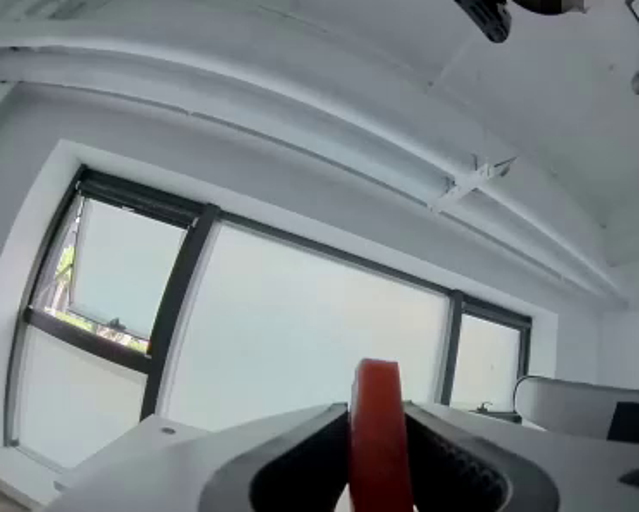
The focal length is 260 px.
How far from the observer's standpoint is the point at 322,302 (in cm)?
150.6

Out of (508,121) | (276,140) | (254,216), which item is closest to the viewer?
(276,140)

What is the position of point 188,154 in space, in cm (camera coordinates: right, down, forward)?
(-64.2, -49.0, 120.8)

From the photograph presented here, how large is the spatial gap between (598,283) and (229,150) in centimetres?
266.5

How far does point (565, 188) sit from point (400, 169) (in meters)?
2.229

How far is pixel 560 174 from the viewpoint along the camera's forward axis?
5.837 feet

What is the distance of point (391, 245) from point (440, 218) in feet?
1.115

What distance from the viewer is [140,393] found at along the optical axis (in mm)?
1142

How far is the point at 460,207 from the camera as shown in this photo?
1.135 metres

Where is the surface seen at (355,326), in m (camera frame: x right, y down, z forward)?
(0.209, 0.423, 1.506)

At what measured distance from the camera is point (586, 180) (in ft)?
5.439

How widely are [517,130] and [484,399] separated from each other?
86.25 inches

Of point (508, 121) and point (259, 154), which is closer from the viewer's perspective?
point (259, 154)

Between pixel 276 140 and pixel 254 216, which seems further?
pixel 254 216

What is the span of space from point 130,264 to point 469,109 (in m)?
2.579

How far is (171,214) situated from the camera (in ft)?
4.604

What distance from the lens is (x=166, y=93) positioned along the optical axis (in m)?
0.959

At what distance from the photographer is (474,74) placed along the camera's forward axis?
1441mm

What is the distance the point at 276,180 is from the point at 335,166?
0.290 metres

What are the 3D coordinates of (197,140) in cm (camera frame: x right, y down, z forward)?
(-61.8, -57.0, 123.5)

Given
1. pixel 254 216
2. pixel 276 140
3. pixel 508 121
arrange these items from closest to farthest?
pixel 276 140
pixel 254 216
pixel 508 121

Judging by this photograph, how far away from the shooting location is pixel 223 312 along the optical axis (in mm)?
1379
